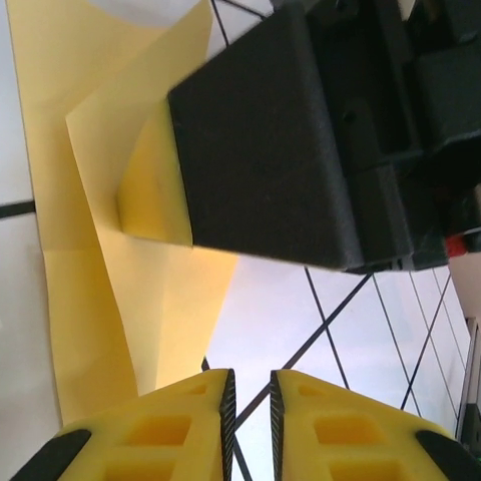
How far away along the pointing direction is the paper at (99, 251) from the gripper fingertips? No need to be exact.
44mm forward.

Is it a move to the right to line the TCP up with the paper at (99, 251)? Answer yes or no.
no

